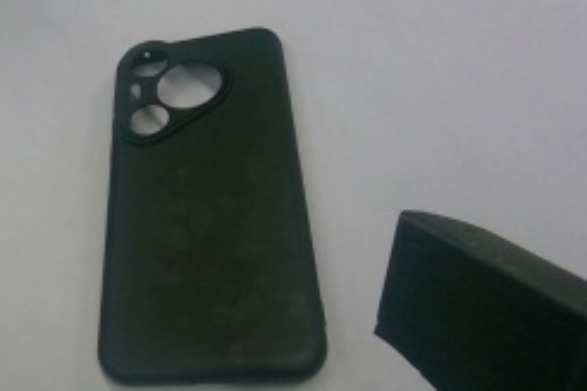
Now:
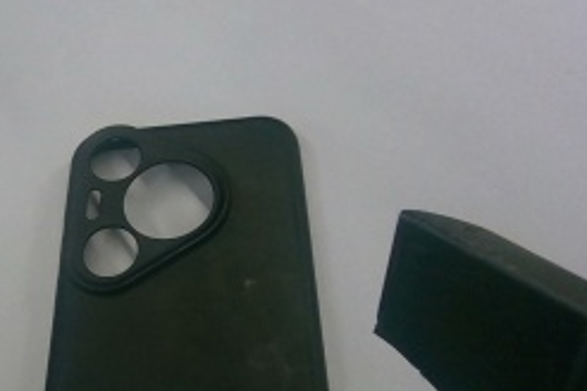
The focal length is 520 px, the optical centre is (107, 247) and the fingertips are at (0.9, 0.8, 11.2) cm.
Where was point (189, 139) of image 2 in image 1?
[202, 46]
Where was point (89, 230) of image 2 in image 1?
[132, 108]
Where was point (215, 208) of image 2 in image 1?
[222, 86]
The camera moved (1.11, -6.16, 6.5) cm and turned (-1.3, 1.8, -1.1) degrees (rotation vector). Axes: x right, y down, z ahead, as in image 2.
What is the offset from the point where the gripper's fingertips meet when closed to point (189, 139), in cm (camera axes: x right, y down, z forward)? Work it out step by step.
In image 1: (202, 46)
Lens distortion: small
Corrected for the turn = (202, 46) rotated by (1.3, -1.8, 1.1) degrees = (190, 35)
Disparity in y = 35 − 139 = -104 px
Pixels from centre = 35 − 247 = -212 px
Depth = (focal length × move down − pixels from centre × move ahead) ÷ disparity = (520 × (-6.16) − (-212) × 6.5) ÷ (-104) = (-3203.2 − (-1378)) ÷ (-104) = -1825.2 ÷ (-104) = 17.6 cm
Right of the camera = (x − centre x) × depth ÷ focal length = (189 − 107) × 17.6 ÷ 520 = 2.8 cm
Down from the camera = (y − centre y) × depth ÷ focal length = (139 − 247) × 17.6 ÷ 520 = -3.7 cm
From the fingertips = (right, down, depth) − fingertips = (2.8, -3.7, 17.6) − (0.9, 0.8, 11.2) = (1.9, -4.5, 6.4) cm
Between the fingers? no
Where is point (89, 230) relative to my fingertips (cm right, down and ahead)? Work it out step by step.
In image 1: (132, 108)
Lens distortion: small
Corrected for the turn = (132, 108) rotated by (1.3, -1.8, 1.1) degrees = (119, 96)
Disparity in y = 96 − 230 = -134 px
Pixels from centre = 96 − 247 = -151 px
Depth = (focal length × move down − pixels from centre × move ahead) ÷ disparity = (520 × (-6.16) − (-151) × 6.5) ÷ (-134) = (-3203.2 − (-981.5)) ÷ (-134) = -2221.7 ÷ (-134) = 16.6 cm
Right of the camera = (x − centre x) × depth ÷ focal length = (89 − 107) × 16.6 ÷ 520 = -0.6 cm
Down from the camera = (y − centre y) × depth ÷ focal length = (230 − 247) × 16.6 ÷ 520 = -0.5 cm
From the fingertips = (right, down, depth) − fingertips = (-0.6, -0.5, 16.6) − (0.9, 0.8, 11.2) = (-1.5, -1.3, 5.4) cm
Between the fingers? no
